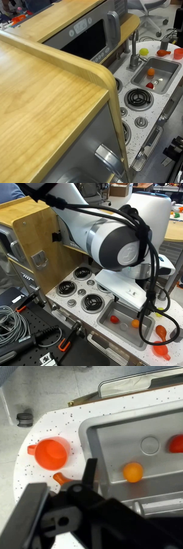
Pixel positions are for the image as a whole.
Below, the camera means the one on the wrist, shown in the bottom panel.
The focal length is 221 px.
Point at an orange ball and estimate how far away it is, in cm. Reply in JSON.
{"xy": [133, 472], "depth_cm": 43.9}
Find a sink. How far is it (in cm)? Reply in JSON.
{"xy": [151, 411], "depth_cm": 36.3}
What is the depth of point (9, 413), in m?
0.89
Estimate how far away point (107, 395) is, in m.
0.49
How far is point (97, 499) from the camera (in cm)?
9.6
